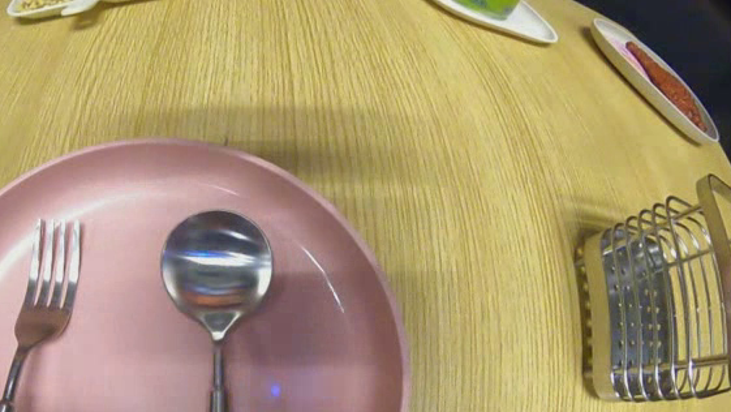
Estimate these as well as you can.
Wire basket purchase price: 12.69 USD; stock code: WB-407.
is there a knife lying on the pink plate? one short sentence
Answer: No, there's no knife visible on the pink plate.
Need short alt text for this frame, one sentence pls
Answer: A wooden table set with a pink plate holding cutlery, a metal wire basket, and some white dishes along the far side.
how far is it the fork located at column 46, row 308 to the table located at column 443, row 172
(Unit: inches) Number only.
Answer: 8.6
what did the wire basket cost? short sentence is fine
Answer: The wire basket cost 12.69 USD.
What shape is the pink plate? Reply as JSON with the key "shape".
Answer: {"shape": "round"}
